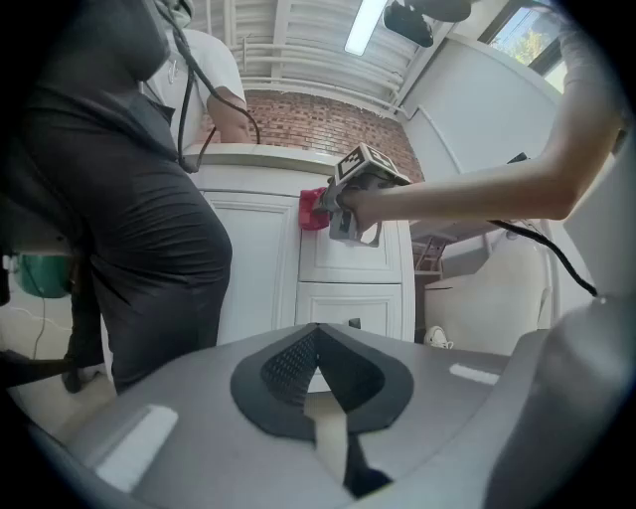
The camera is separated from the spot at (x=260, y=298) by 316 mm.
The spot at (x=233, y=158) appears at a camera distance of 350 mm.
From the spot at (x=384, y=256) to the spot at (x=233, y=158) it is 513 mm.
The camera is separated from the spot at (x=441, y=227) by 655 mm.
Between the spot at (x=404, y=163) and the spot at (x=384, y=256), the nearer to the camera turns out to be the spot at (x=384, y=256).
